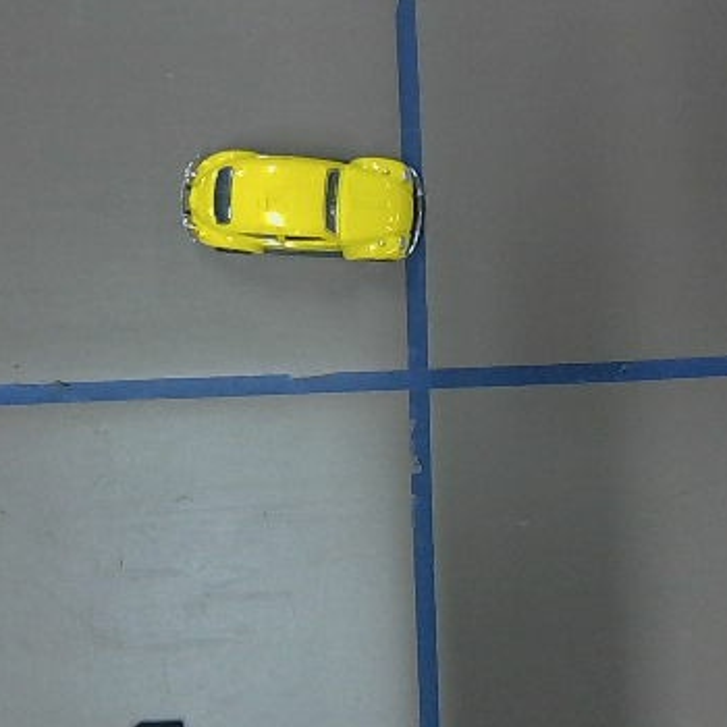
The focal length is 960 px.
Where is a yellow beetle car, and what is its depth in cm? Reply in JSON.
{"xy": [248, 202], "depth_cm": 43.9}
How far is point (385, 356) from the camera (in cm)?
47.6
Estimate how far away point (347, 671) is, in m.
0.487
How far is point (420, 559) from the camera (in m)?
0.483
